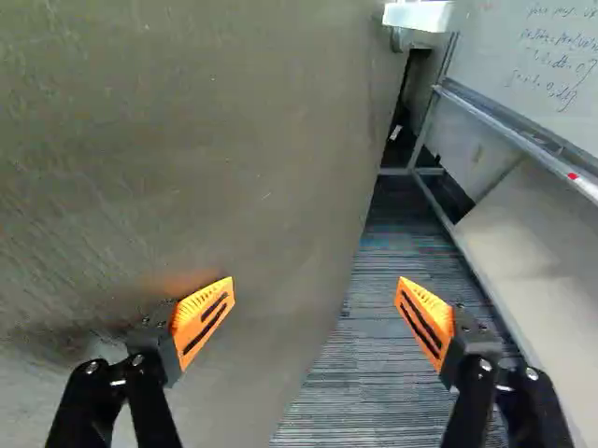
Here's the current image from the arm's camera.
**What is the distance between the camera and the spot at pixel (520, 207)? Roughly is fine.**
39 inches

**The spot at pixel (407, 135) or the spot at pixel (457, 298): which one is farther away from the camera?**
the spot at pixel (407, 135)

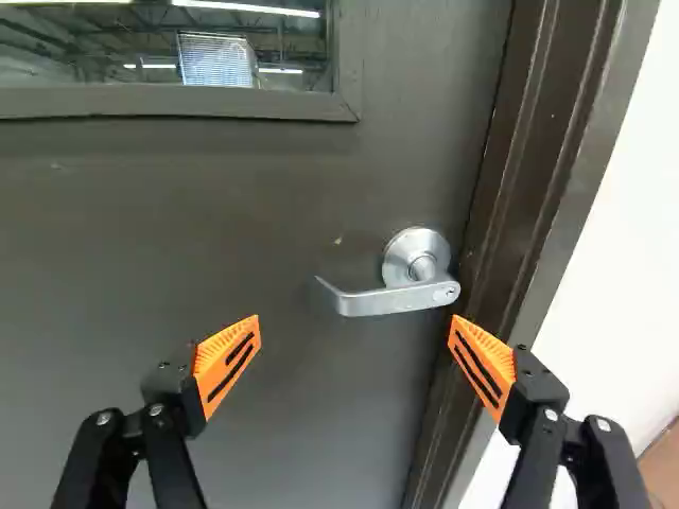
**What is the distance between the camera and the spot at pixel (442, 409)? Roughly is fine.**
15 inches

